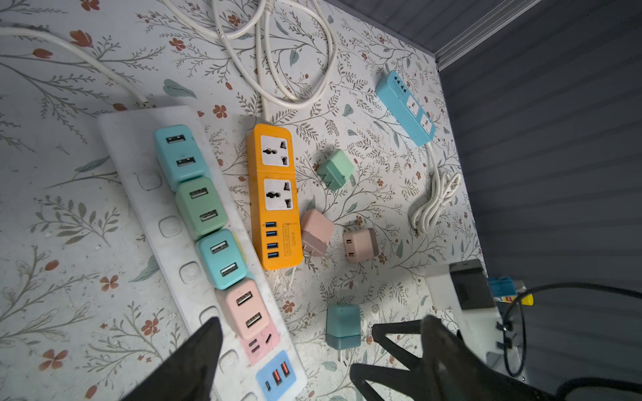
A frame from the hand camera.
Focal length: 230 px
Q1. Which one, the teal plug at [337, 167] or the white power strip, is not the leftmost of the two?
A1. The teal plug

Q2. From the camera's view, is the claim 'the white power strip is not right of the teal plug' mistaken?
A2. No

Q3. Using a heat-style depth colormap where near is light and far is dark, would the teal plug or the white power strip be the darker patch? Answer the white power strip or the teal plug.
A3. The teal plug

Q4. Relative to the white power strip, does the teal plug belong to the background or the foreground of the shot?
A4. The background

